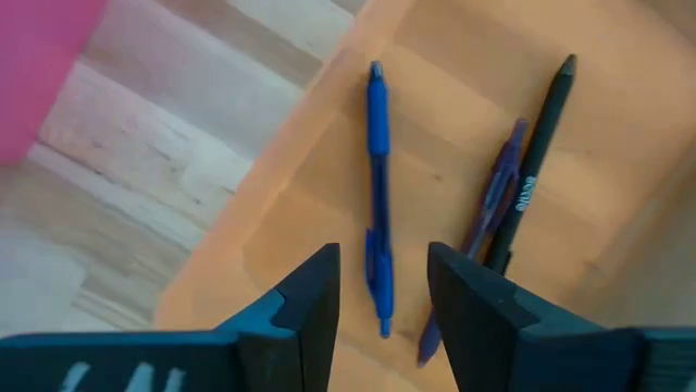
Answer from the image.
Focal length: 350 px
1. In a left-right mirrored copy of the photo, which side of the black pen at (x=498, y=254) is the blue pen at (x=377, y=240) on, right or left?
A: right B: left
A: right
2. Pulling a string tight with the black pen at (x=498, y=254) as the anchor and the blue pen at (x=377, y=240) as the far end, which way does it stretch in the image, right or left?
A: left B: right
A: left
